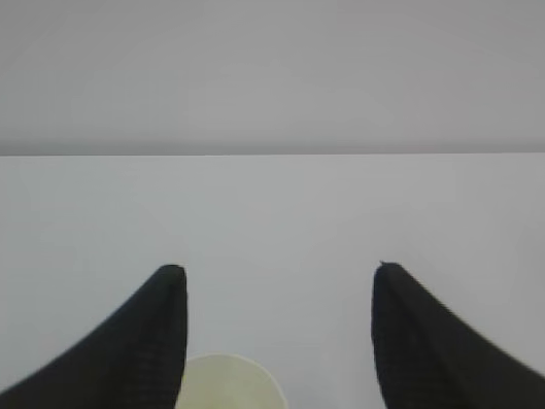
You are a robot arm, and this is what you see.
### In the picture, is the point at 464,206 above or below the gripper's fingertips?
The point at 464,206 appears above the gripper's fingertips in the picture.

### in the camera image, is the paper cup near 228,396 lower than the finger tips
Yes.

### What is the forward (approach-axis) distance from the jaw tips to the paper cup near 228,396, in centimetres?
11.1 centimetres or so.

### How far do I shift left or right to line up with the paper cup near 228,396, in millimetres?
From here, 26 millimetres to the left.

